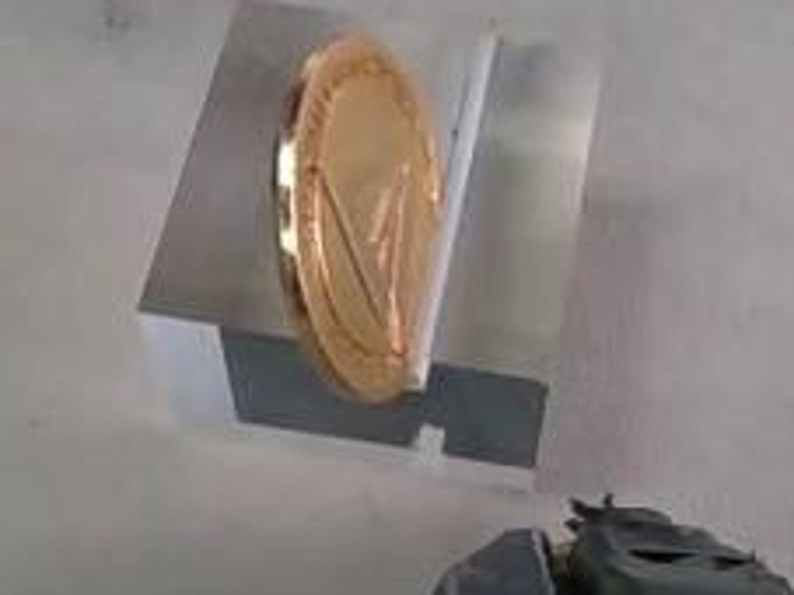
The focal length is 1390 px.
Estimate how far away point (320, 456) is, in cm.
11.4
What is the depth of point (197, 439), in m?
0.114
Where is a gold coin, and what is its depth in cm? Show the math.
Position in the image: (358, 169)
Edge pixels: (358, 36), (358, 400)
Span in pixels = 400 - 36 = 364 px
True span ≈ 2.5 cm
Depth = focal length · true span / span in pixels = 1390 · 2.5 / 364 = 9.5 cm
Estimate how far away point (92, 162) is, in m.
0.124
